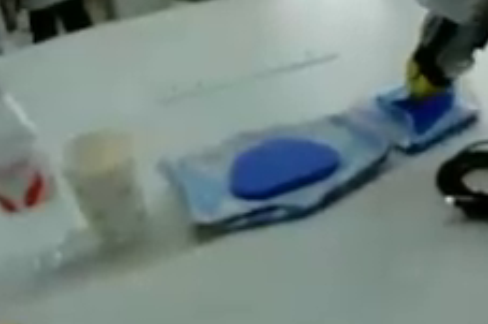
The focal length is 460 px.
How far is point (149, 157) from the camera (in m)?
0.49
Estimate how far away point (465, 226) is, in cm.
34.6
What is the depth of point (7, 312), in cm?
29.7
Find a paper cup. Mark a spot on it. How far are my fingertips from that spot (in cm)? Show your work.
Where the fingertips would meet: at (258, 318), depth ≈ 12.4 cm
Paper cup: at (102, 159), depth ≈ 33.9 cm
Ahead = object depth - fingertip depth = 33.9 - 12.4 = 21.5 cm
Right of the fingertips ≈ -12.7 cm
Down from the fingertips ≈ -3.8 cm
Straight-line distance = √(ahead² + right² + down²) = √(21.5² + (-12.7)² + (-3.8)²) = 25.3 cm
